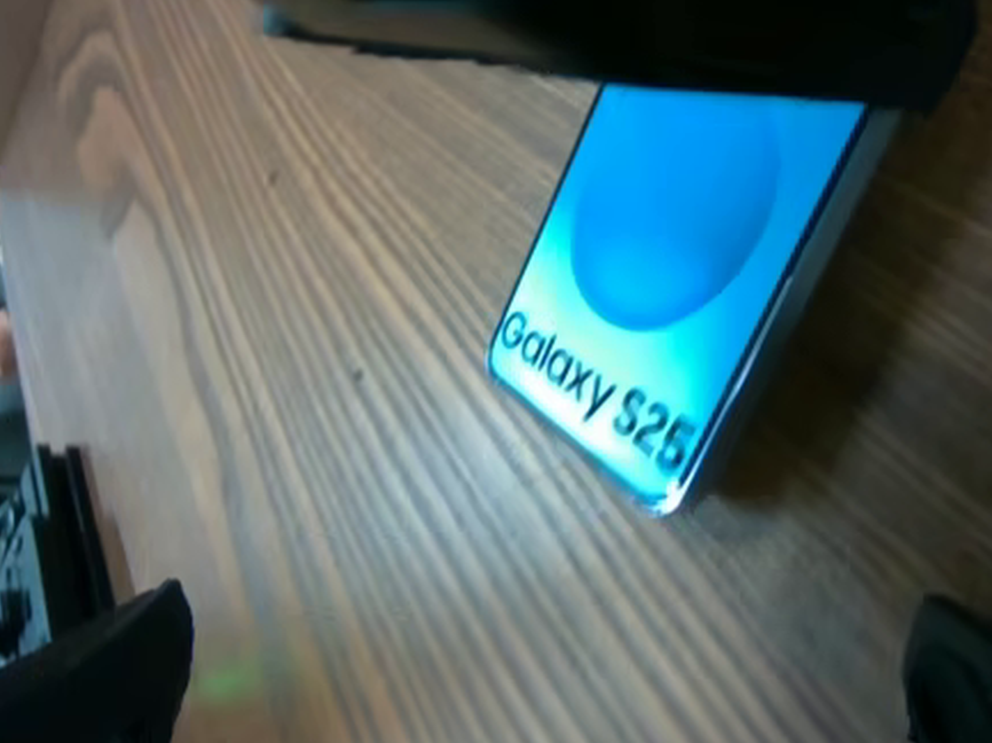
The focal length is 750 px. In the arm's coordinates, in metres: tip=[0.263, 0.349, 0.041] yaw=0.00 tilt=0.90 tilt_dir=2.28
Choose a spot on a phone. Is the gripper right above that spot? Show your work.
Phone: at (718, 177)
Going straight down, the gripper lands at: (735, 596)
Gap right in the picture: about 0.012 m (measured in the arm's xy plane; from this camera angle, the point appears left of the landing spot)
Gap up in the picture: about 0.069 m
Picture right, in the arm's axes = (cos(yaw), sin(yaw)) = (cos(0.00), sin(0.00)) = (1.000, 0.000)
Picture up, in the arm's axes = (-sin(yaw), cos(yaw)) = (0.000, 1.000)
Move = gap right * picture right + gap up * picture up = 0.012 * (1.000, 0.000) + 0.069 * (0.000, 1.000) = (0.012, 0.069) m
Target = tip + move = (0.263, 0.349) + (0.012, 0.069) = (0.275, 0.418) m
Distance to move = sqrt(0.012^2 + 0.069^2) = 0.070 m
Lined up (within 0.02 m)? 0.070 >= 0.02, so no
